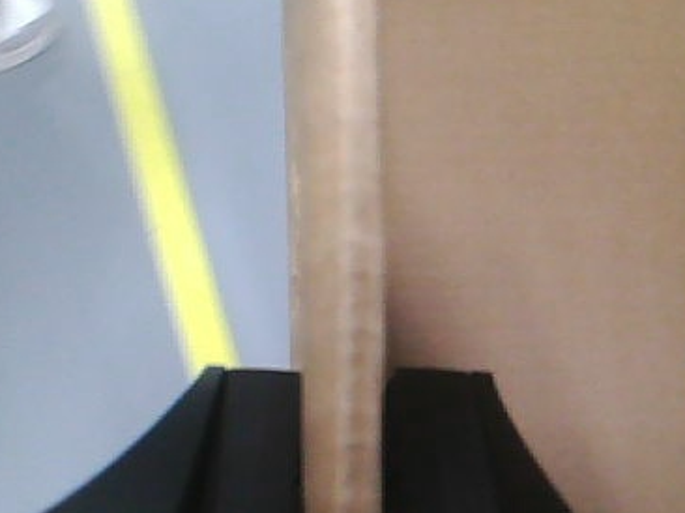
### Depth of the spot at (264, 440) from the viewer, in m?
0.098 m

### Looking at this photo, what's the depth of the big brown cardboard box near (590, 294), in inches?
12.3 in

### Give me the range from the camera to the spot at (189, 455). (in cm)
9.1 cm

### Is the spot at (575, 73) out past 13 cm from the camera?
yep

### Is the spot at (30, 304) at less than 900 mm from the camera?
nope

